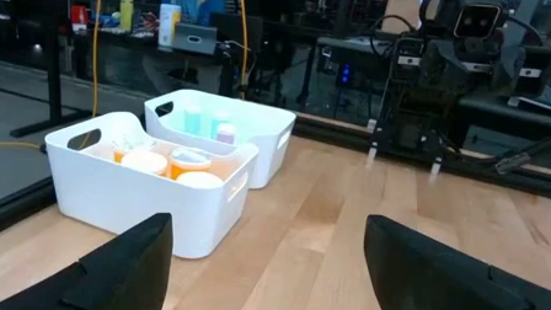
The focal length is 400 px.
Which of these is closer to the viewer: the point at 504,3 or the point at 306,295? Answer in a sentence. Between the point at 504,3 and the point at 306,295, the one more in the foreground is the point at 306,295.
Please identify which of the point at 405,171 and the point at 388,299 is nearest the camera. Answer in a sentence. When the point at 405,171 and the point at 388,299 are compared by distance to the camera, the closer is the point at 388,299.
Estimate the true distance between the point at 388,299 and the point at 504,3. Answer in a sentence. Going straight from the point at 388,299 to the point at 504,3 covers 56.1 cm.
The point at 5,111 and the point at 73,81: which is further from the camera? Answer in a sentence. Of the point at 5,111 and the point at 73,81, the camera is farther from the point at 73,81.
How far is the point at 331,176 located from the point at 306,295? Answer in a sentence. Measured point to point, the point at 331,176 and the point at 306,295 are 28.3 cm apart.
how far the point at 5,111 from the point at 405,171
Answer in a sentence. As the crow flies, the point at 5,111 to the point at 405,171 is 302.7 cm.
Does the point at 331,176 fall at a range of less than 35 cm from the camera? Nope.
